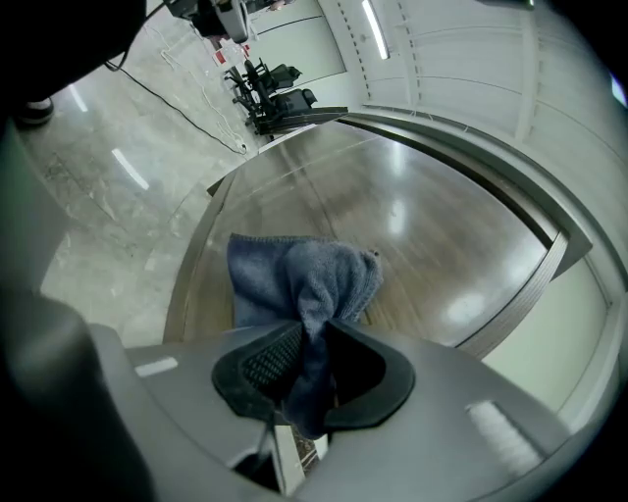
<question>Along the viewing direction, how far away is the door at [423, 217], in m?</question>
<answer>0.130 meters.</answer>
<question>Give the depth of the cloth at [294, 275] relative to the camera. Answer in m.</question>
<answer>0.113 meters.</answer>
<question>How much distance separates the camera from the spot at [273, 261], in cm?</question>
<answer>12.6 centimeters.</answer>
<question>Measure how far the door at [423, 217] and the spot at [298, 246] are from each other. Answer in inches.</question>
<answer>5.0 inches.</answer>
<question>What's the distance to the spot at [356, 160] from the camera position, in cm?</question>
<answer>24.2 centimeters.</answer>
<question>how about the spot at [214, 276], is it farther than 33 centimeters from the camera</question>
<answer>No.</answer>
